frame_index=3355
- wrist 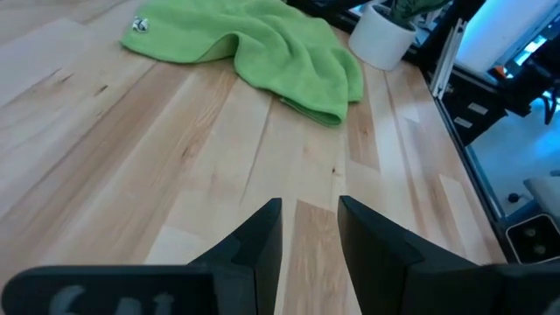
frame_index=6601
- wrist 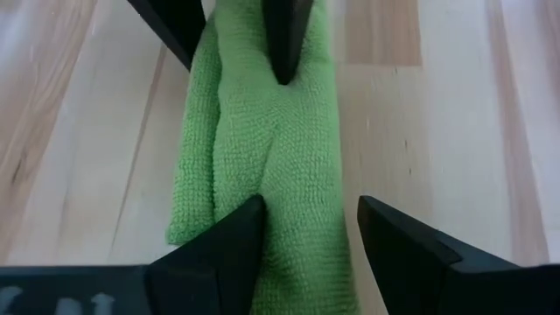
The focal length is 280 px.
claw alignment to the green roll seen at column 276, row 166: Left: 1 centimeter, up: 2 centimeters
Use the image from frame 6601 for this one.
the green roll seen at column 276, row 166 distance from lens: 10 centimeters
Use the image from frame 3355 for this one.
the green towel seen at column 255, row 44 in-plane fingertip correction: Left: 4 centimeters, up: 7 centimeters
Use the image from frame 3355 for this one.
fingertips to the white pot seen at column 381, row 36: 44 centimeters
